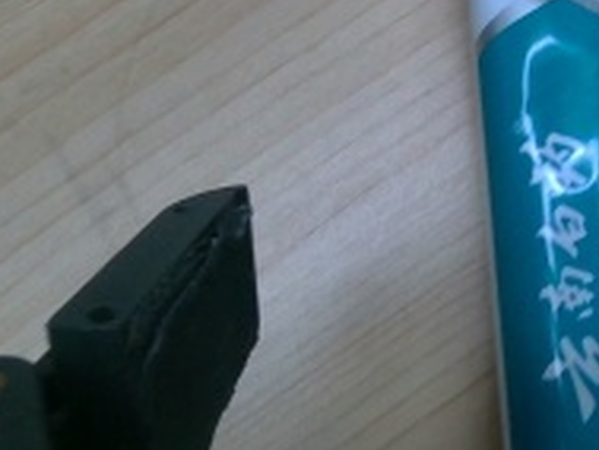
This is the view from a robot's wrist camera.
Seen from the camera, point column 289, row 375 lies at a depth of 16.1 cm.
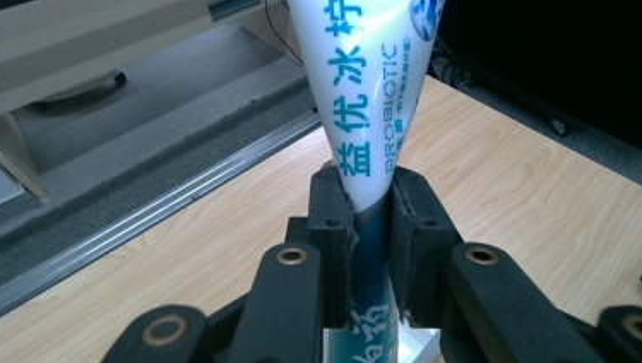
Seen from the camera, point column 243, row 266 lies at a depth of 40.4 cm.
